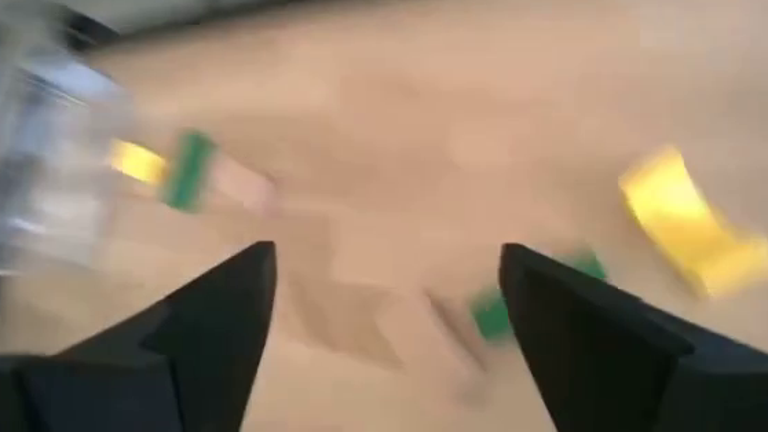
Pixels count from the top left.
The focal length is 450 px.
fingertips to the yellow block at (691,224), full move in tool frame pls Using the gripper's own axes, the move from the fingertips to the yellow block at (691,224) is 14.6 cm to the right, 3.5 cm down and 8.7 cm forward.
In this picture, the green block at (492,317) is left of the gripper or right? Right, I think.
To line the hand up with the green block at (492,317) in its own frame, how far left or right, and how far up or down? The alignment correction needed for the green block at (492,317) in the end effector's frame is 7.0 cm to the right and 10.8 cm down.
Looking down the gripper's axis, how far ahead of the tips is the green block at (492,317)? Roughly 11.5 cm ahead of the tips.
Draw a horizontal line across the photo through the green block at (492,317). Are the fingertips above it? Yes.
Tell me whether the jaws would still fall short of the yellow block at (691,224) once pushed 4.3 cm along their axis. Yes.
